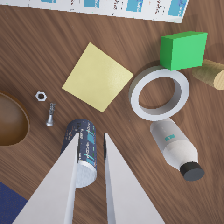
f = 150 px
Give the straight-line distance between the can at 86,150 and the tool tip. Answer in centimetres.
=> Close to 11 centimetres.
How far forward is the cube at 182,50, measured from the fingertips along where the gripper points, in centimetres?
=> Something like 12 centimetres.
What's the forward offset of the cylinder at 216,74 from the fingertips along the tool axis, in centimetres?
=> 11 centimetres from the fingertips.
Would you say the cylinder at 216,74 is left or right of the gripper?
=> I'd say right.
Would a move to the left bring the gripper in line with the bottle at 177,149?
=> no
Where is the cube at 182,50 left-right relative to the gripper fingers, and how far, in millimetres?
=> About 127 millimetres to the right.
